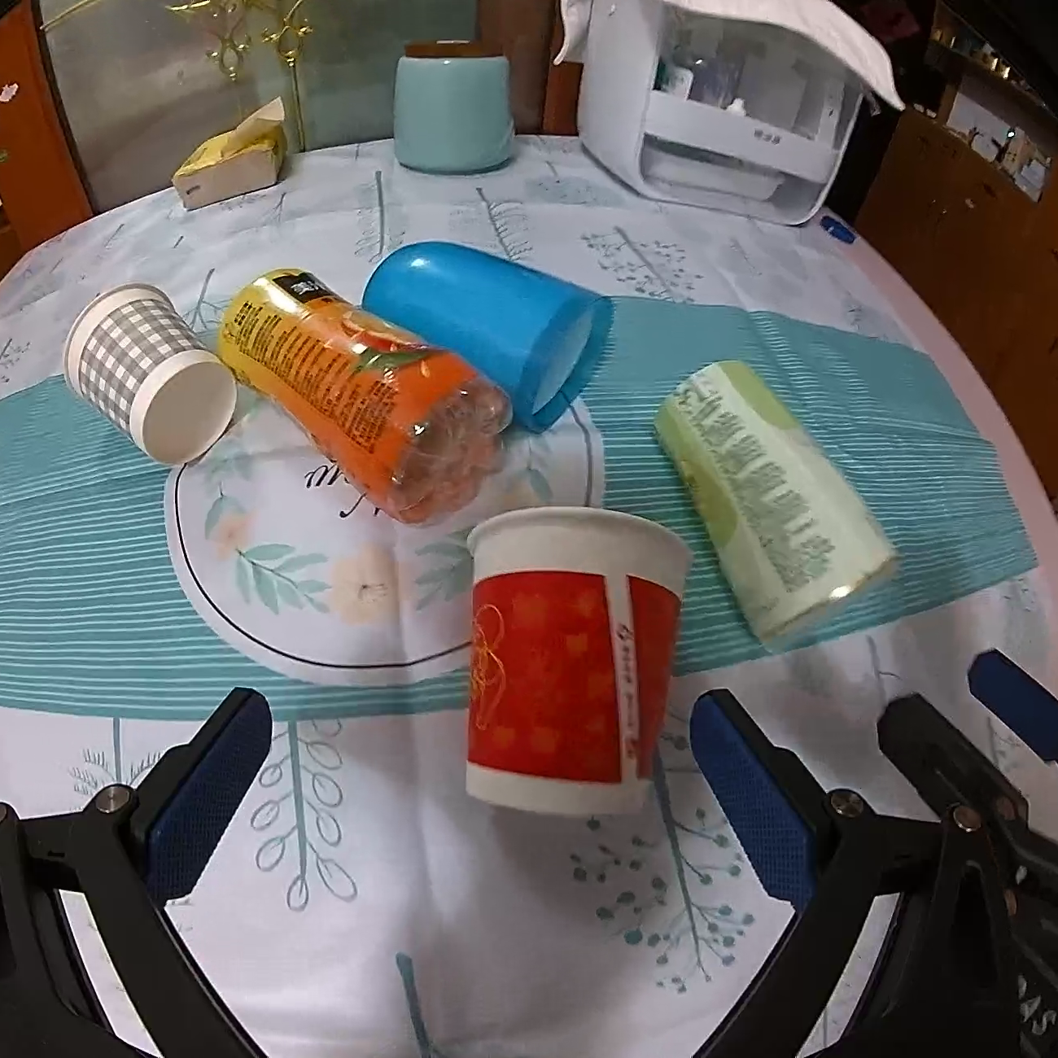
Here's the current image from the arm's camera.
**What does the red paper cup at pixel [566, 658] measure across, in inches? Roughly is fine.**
2

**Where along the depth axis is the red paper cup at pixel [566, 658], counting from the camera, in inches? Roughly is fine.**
5

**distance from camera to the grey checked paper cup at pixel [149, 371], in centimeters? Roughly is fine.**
16

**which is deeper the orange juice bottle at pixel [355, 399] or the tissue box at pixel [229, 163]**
tissue box

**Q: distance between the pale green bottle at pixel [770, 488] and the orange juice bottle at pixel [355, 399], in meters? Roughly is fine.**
0.14

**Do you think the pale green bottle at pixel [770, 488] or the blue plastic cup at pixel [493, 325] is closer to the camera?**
pale green bottle

